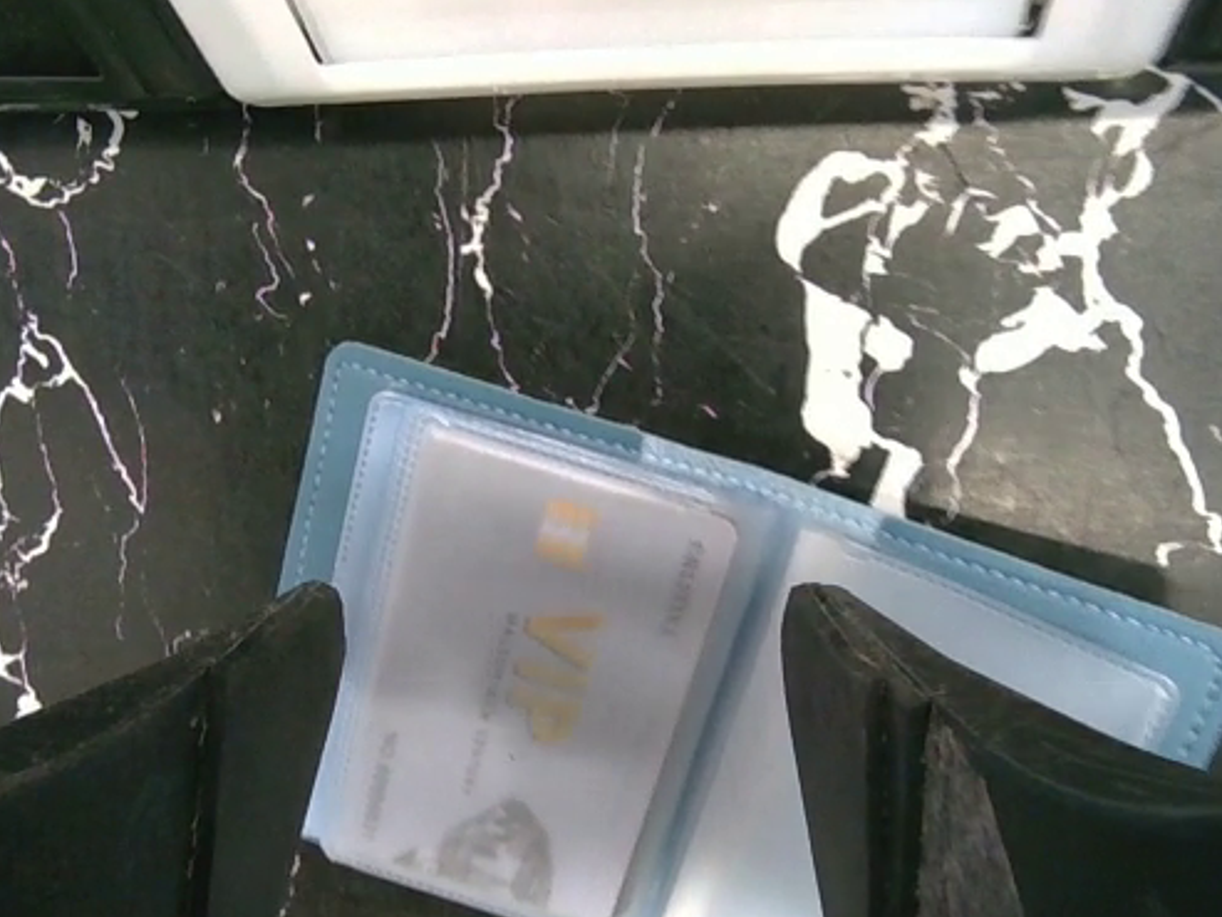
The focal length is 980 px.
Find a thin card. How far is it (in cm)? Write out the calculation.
Position in the image: (553, 588)
Edge pixels: (378, 636), (675, 724)
Apparent size = √((675 − 378)² + (724 − 636)²) = 310 px
Real size ≈ 5.5 cm
Distance = focal length × real size ÷ apparent size = 980 × 5.5 ÷ 310 = 17.4 cm
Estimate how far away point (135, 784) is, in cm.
8.0
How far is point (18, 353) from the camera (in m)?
0.185
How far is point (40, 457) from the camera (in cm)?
19.0
